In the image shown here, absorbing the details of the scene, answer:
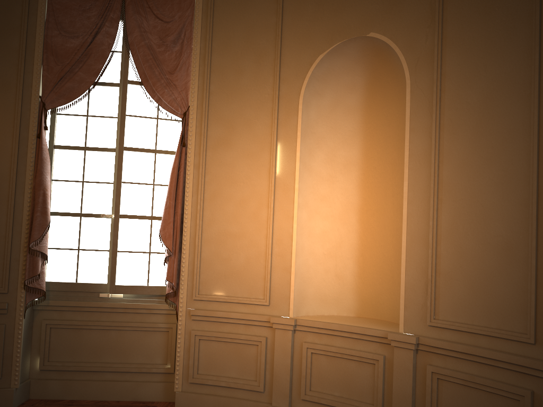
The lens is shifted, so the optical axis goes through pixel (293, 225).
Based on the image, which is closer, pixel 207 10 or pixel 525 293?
pixel 525 293

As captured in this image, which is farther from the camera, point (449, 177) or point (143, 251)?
point (143, 251)

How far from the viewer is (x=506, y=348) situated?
2794 mm

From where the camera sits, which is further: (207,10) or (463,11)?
(207,10)

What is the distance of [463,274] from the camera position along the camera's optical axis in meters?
3.04

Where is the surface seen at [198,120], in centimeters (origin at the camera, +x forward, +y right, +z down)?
(419, -84, -93)

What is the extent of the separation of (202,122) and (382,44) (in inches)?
64.9

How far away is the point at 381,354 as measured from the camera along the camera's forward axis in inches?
135

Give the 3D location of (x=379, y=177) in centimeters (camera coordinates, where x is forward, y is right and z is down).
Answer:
(402, 74, -41)

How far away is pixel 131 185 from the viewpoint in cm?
431

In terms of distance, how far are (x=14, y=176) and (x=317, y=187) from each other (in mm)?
2592

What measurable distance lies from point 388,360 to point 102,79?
3.58m

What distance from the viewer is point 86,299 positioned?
430cm

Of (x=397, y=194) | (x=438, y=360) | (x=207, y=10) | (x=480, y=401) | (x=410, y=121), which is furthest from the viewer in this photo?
(x=207, y=10)

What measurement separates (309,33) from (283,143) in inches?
37.1

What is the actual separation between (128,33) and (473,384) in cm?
402

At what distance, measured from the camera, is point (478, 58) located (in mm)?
3063

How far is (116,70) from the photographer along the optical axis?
444cm

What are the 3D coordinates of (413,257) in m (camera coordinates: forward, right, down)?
(3.31, 0.85, 0.23)

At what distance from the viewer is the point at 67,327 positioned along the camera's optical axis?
4284mm

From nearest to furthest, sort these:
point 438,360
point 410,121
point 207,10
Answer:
point 438,360, point 410,121, point 207,10

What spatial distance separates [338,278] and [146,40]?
2760 millimetres

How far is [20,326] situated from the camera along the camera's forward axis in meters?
4.01
